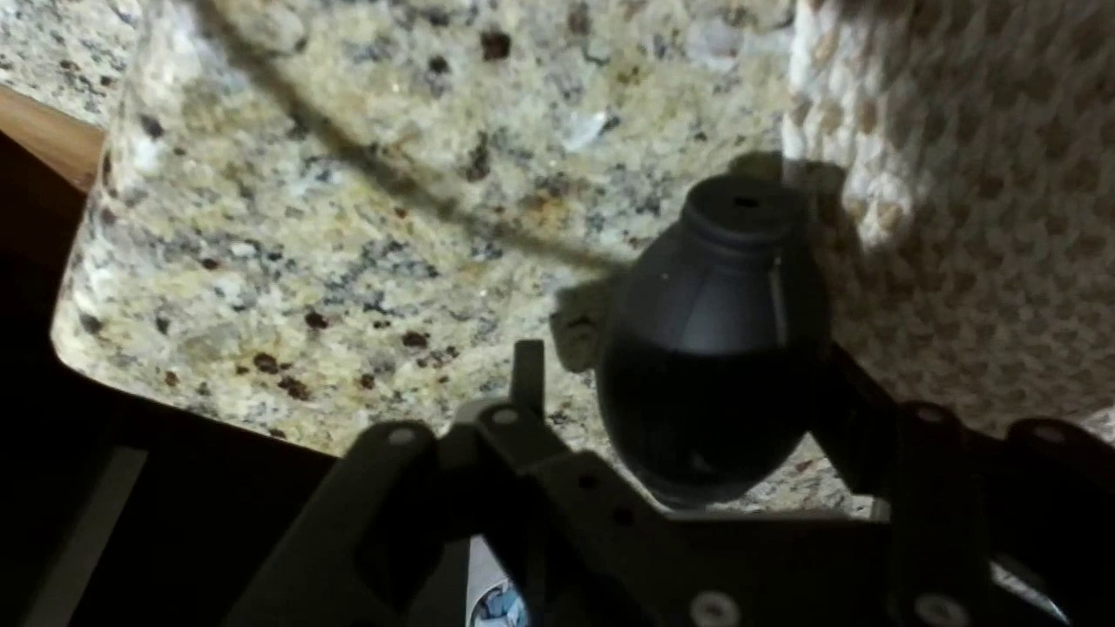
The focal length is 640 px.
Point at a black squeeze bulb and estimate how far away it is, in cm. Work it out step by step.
Location: (710, 364)
Edge pixels: (609, 321), (822, 365)
Size in pixels = √((822 - 609)² + (365 - 321)²) = 217 px
Actual size ≈ 4.8 cm
Depth = focal length · actual size / size in pixels = 640 · 4.8 / 217 = 14.2 cm
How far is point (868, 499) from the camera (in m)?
0.253
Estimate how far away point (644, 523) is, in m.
0.086
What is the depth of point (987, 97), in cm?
14.6
